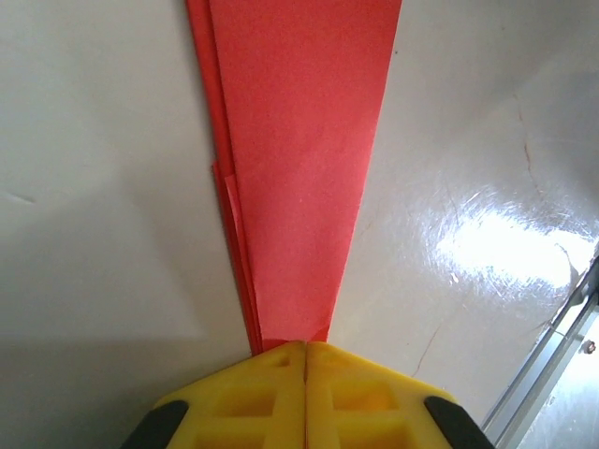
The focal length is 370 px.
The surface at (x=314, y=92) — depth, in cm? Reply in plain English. I'd estimate 7.8 cm.
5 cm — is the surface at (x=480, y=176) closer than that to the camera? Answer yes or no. No
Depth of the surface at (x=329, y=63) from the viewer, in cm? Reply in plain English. The depth is 7.8 cm.
